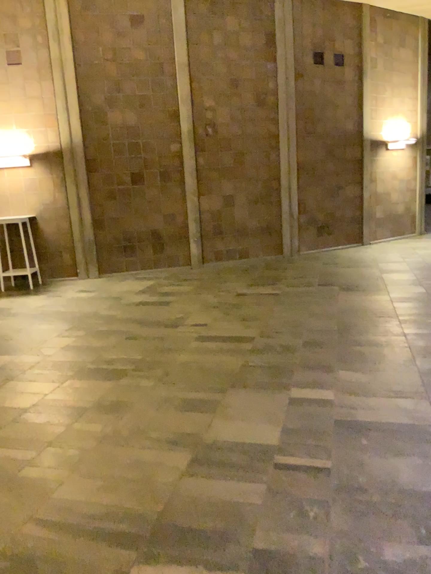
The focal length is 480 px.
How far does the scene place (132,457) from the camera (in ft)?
8.81

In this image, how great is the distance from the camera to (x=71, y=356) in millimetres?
4473

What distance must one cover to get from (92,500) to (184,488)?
0.45 meters

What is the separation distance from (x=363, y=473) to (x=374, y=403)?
807mm

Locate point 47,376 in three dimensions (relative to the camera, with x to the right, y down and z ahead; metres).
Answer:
(-1.40, 0.81, 4.00)

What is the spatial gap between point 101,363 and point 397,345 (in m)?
2.62

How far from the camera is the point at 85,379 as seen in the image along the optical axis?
12.8 feet

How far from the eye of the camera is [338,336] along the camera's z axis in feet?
14.9

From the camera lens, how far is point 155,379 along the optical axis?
12.6 ft

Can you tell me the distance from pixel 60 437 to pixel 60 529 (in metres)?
0.88

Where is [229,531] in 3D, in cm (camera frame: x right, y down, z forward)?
(6, 109, 208)

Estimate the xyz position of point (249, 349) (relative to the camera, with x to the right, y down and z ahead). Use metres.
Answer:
(0.32, 0.64, 4.39)

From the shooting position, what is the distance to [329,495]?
226 centimetres

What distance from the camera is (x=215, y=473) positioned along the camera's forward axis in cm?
249

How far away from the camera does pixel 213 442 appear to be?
280 cm

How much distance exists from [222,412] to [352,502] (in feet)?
3.72

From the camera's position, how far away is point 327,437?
109 inches
